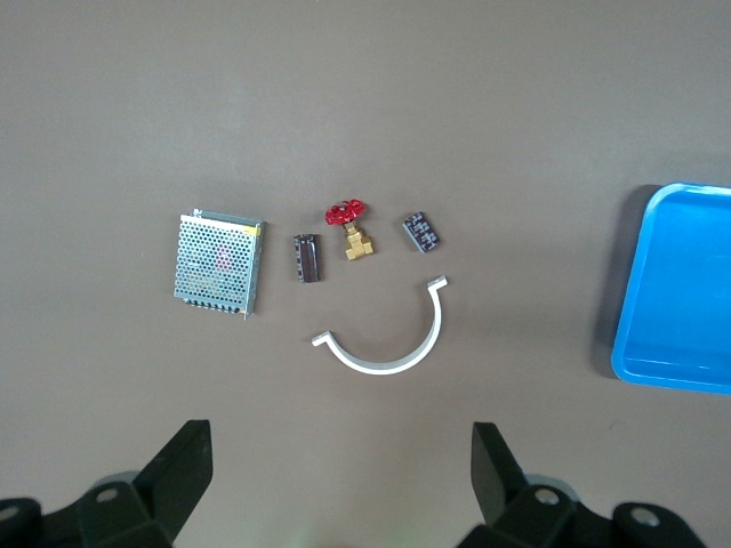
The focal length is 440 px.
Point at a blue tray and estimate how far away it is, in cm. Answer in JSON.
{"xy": [674, 331], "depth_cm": 59.8}
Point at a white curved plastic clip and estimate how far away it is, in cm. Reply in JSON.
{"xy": [371, 368], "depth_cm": 61.2}
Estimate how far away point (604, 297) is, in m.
0.595
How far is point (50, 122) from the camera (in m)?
0.584
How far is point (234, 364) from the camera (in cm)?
63.9
